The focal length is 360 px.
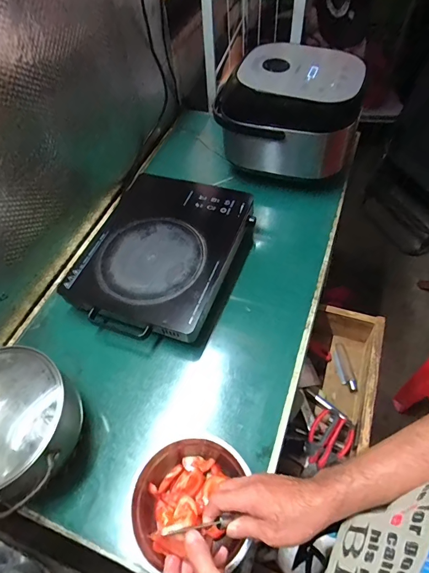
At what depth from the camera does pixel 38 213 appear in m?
0.787

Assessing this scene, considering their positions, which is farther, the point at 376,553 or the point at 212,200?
the point at 212,200

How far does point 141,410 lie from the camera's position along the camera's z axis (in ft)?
2.146

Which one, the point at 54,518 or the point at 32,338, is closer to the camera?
the point at 54,518

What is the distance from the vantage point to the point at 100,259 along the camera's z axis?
0.792 meters

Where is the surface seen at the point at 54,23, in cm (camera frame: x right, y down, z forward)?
(-32.3, -53.0, 72.3)

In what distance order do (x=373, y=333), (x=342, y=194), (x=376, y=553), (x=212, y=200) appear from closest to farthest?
(x=376, y=553)
(x=373, y=333)
(x=212, y=200)
(x=342, y=194)

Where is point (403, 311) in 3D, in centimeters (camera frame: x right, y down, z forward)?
(92.8, 12.1, 175.9)

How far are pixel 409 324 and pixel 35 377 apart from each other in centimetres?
165.7

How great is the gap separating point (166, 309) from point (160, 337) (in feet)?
0.239

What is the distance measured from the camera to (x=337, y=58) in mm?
878

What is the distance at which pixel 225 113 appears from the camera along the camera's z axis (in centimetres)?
90.6

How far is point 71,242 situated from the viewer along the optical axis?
0.919 metres

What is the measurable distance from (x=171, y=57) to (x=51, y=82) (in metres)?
0.560

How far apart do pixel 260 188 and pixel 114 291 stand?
0.539 meters

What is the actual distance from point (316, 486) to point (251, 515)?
0.082 m

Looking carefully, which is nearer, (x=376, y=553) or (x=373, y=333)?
(x=376, y=553)

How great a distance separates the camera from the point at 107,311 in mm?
728

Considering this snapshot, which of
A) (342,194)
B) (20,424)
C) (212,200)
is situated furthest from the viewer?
(342,194)

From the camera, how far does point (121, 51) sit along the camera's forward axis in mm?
948

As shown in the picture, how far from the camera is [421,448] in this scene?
37.5cm

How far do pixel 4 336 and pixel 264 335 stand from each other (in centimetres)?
55.2

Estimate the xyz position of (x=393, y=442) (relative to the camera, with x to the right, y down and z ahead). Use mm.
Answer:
(199, 173, 397)
